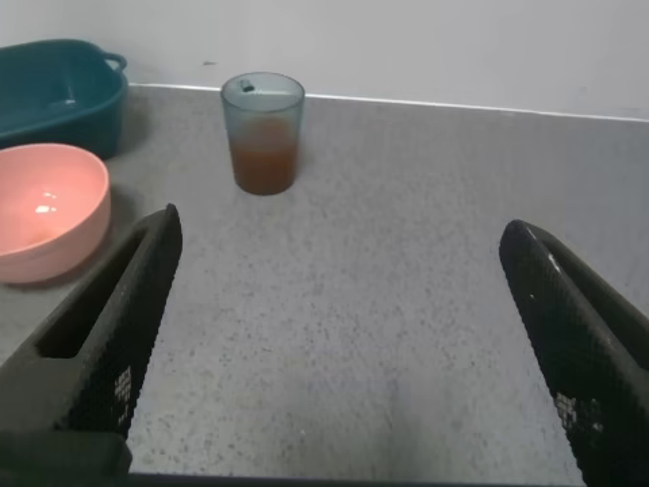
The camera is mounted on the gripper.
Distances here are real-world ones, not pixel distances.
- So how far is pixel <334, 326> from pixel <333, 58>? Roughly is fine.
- 0.42 m.
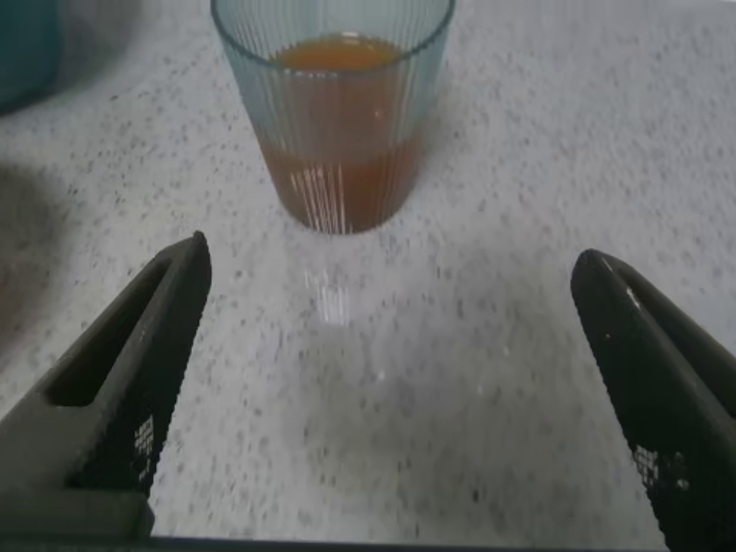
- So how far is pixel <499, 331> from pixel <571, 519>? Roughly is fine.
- 0.08 m.
